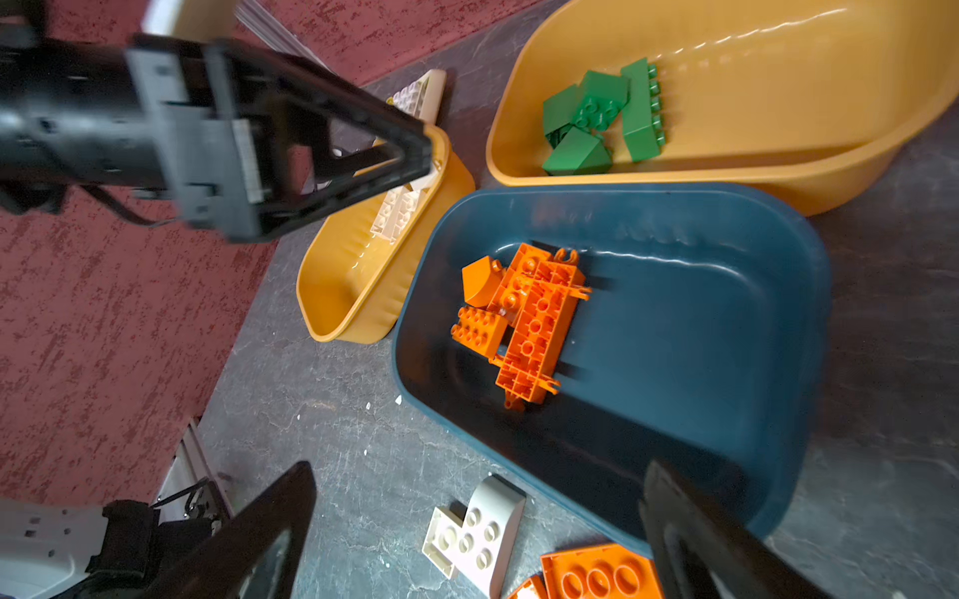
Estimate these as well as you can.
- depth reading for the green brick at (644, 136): 0.241 m.
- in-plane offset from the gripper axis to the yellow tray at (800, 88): 0.206 m right, 0.102 m up.
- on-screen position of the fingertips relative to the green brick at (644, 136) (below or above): Below.
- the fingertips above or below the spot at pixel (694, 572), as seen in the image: Above.
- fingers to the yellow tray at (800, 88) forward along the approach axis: 0.184 m.
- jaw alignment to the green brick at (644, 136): 0.121 m right, 0.075 m up.
